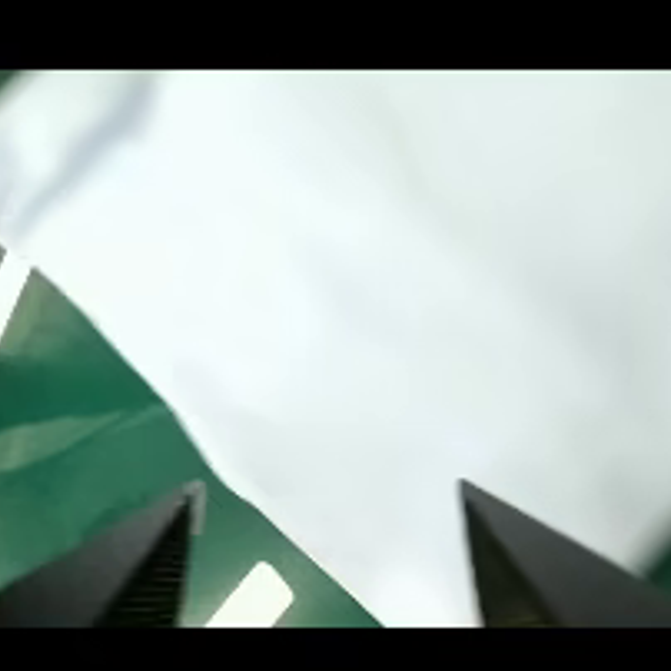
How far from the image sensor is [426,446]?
11.22 inches

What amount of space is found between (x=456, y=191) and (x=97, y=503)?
0.244 metres

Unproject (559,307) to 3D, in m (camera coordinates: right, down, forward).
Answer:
(0.074, -0.009, 0.259)

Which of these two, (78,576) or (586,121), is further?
(586,121)

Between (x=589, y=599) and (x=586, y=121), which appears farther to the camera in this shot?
(x=586, y=121)

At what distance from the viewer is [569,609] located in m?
0.119

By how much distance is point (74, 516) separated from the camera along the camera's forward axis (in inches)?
15.65

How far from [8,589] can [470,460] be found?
0.194 metres

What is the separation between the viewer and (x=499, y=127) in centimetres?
27.1

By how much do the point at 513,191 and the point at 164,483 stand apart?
8.16 inches

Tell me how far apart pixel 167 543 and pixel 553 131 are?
7.58 inches

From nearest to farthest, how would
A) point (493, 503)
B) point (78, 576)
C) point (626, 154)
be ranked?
1. point (78, 576)
2. point (493, 503)
3. point (626, 154)

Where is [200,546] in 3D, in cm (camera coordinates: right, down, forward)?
(-6.3, 9.9, 35.0)

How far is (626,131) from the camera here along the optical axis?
252mm

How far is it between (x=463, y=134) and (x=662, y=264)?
0.081 m

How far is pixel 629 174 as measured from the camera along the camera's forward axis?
0.824 feet

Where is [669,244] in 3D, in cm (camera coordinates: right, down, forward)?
(10.1, -2.7, 24.3)

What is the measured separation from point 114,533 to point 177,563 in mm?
21

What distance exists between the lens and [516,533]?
0.143m

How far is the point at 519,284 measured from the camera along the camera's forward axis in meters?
0.267

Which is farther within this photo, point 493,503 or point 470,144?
point 470,144

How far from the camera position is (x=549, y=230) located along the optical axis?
0.860ft

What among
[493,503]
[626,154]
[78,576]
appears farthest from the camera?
[626,154]
